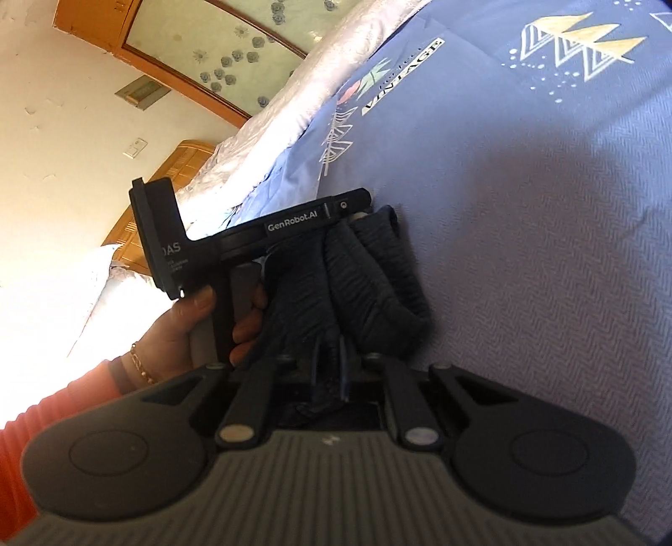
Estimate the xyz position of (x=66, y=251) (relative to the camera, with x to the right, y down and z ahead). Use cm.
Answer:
(-118.6, -9.4, 105.6)

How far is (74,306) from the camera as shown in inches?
28.38

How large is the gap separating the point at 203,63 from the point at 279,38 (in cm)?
61.3

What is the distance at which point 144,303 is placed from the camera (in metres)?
0.893

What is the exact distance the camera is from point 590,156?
0.106 metres

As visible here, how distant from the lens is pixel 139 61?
1.715m

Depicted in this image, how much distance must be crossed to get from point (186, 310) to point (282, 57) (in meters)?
2.218

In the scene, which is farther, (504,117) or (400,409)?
(504,117)

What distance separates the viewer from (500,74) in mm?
193

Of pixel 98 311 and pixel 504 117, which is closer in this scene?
pixel 504 117

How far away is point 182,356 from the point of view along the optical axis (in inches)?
9.14

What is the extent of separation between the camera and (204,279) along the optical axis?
219 mm

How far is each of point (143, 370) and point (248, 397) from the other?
0.696 feet

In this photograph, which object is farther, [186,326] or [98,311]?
[98,311]

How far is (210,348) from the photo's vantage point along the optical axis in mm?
220

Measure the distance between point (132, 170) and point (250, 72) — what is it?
111.5 cm

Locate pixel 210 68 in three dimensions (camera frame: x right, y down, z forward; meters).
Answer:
(-0.881, -1.511, 1.871)
